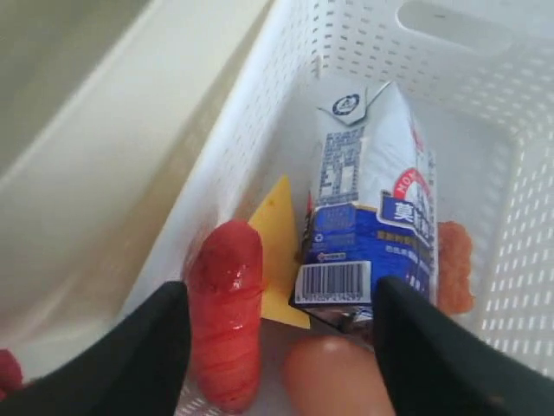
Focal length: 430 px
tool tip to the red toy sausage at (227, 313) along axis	2.9 cm
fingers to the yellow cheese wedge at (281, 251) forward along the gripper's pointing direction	6.9 cm
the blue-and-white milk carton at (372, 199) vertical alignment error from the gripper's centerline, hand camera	1.2 cm up
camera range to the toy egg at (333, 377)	17.3 cm
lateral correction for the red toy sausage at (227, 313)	left
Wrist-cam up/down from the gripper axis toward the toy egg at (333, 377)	down
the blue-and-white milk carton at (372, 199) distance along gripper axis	5.4 cm
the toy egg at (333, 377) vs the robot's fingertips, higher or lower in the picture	lower
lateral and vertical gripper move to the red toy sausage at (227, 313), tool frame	1.9 cm left, 2.2 cm down
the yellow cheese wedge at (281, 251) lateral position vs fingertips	0.2 cm right
